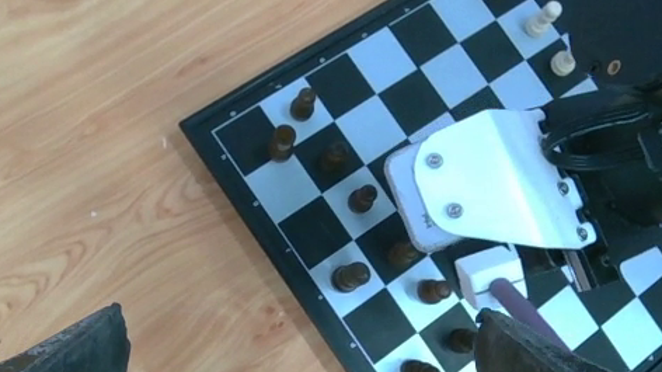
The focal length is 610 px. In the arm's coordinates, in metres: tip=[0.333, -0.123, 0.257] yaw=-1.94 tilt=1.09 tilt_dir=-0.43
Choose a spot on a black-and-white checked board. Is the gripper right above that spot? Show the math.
Black-and-white checked board: at (434, 61)
Going straight down, the gripper lands at: (256, 351)
Gap right in the picture ≈ 0.114 m
Gap up in the picture ≈ 0.198 m
Picture right, in the arm's axes = (cos(yaw), sin(yaw)) = (cos(-1.94), sin(-1.94)) = (-0.361, -0.933)
Picture up, in the arm's axes = (-sin(yaw), cos(yaw)) = (0.933, -0.361)
Move = gap right × picture right + gap up × picture up = 0.114 × (-0.361, -0.933) + 0.198 × (0.933, -0.361) = (0.144, -0.178) m
Goal = tip + move = (0.333, -0.123) + (0.144, -0.178) = (0.477, -0.301) m
Distance to move = √(0.144² + (-0.178)²) = 0.229 m
Lined up (within 0.02 m)? 0.229 ≥ 0.02, so no
